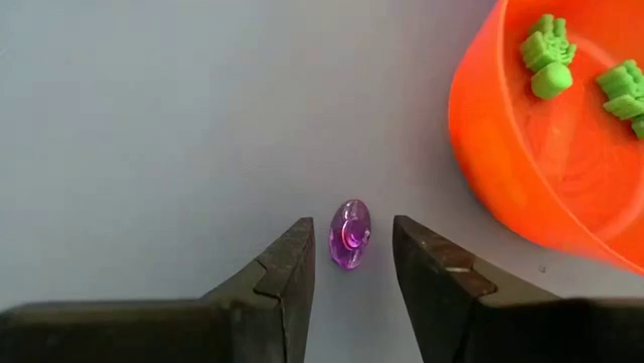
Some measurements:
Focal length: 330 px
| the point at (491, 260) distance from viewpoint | 12 cm |
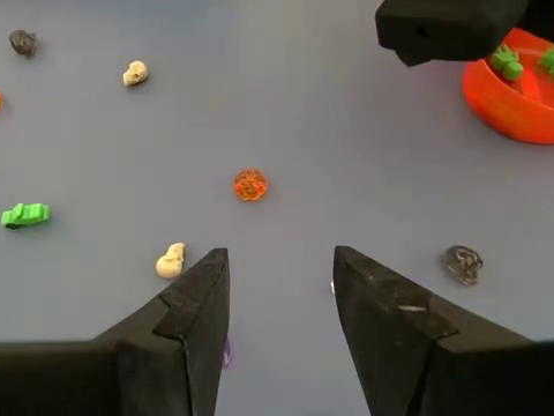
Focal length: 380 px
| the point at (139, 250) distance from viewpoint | 25 cm |
